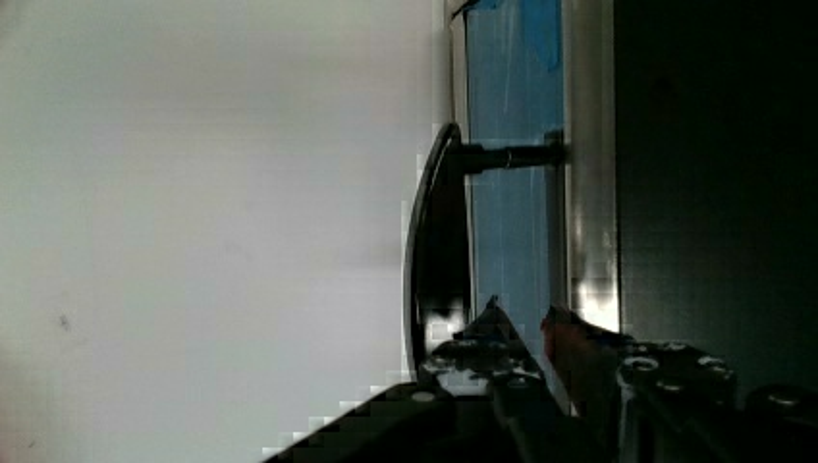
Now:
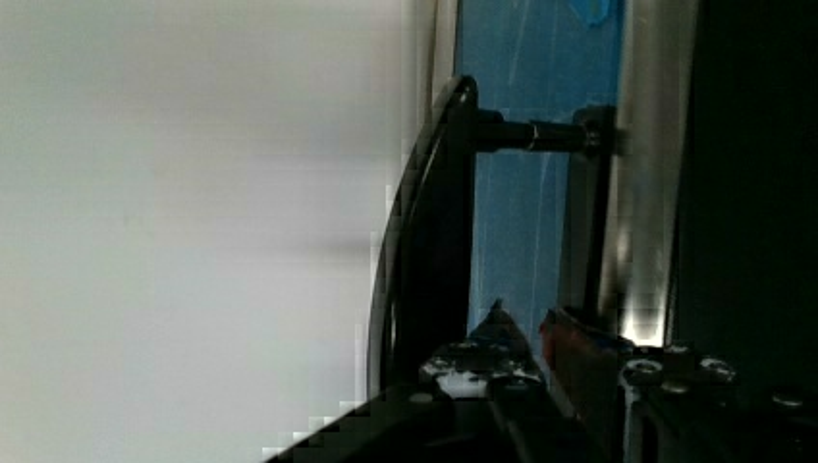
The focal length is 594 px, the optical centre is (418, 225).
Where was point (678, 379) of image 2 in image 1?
on the gripper
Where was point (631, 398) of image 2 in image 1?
on the gripper
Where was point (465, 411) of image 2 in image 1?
on the gripper
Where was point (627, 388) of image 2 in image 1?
on the gripper
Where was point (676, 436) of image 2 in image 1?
on the gripper
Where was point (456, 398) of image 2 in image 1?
on the gripper
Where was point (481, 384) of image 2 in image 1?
on the gripper
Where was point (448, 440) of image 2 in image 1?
on the gripper
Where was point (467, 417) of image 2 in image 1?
on the gripper
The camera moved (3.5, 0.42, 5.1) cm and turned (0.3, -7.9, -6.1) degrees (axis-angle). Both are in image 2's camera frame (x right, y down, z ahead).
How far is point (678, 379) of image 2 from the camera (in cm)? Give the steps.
In image 1: it moves with the camera, so can't triangulate
Depth ≈ 11.5 cm
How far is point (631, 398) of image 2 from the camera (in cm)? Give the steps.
In image 1: it moves with the camera, so can't triangulate
Depth ≈ 12.0 cm
